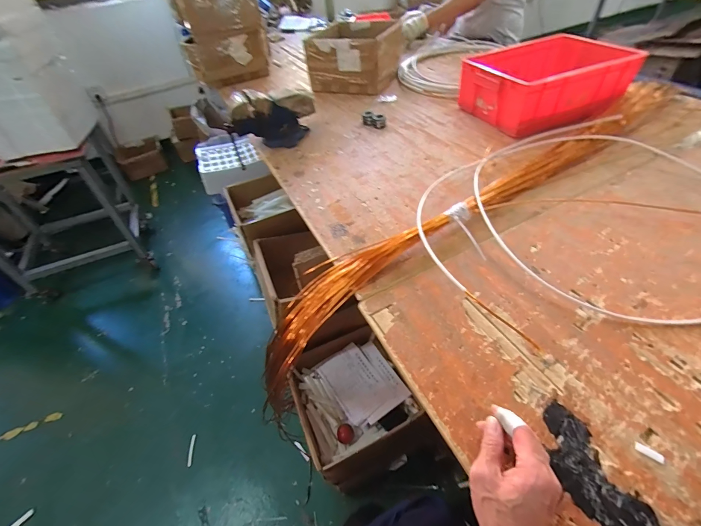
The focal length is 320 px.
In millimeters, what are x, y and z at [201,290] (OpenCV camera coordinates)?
(-738, 137, 1574)

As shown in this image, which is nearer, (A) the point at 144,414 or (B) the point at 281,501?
(B) the point at 281,501

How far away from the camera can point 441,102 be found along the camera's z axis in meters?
1.160

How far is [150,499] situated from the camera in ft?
3.393

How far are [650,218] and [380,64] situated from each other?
1.000m

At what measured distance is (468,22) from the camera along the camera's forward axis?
185.6cm

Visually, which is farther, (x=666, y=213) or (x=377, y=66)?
(x=377, y=66)

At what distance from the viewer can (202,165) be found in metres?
1.490

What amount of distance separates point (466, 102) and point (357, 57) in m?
0.450

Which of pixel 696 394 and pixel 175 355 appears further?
pixel 175 355

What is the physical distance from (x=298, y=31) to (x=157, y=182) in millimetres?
1433

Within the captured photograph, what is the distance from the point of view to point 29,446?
1182 millimetres

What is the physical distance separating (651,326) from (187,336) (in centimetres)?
152.3

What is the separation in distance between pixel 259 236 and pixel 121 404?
873 millimetres

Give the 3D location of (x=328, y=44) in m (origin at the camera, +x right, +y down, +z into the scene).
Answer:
(-0.081, -0.824, 1.197)

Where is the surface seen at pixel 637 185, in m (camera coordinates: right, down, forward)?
(0.645, -0.175, 0.716)

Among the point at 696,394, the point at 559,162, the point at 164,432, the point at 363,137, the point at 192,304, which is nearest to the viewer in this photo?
the point at 696,394

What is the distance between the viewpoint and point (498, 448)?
0.353 metres

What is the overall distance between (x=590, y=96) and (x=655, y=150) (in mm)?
245

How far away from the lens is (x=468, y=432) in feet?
1.351

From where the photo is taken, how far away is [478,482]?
0.333 meters

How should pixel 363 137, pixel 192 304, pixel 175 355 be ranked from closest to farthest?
pixel 363 137 → pixel 175 355 → pixel 192 304

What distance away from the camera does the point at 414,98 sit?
1.207 meters
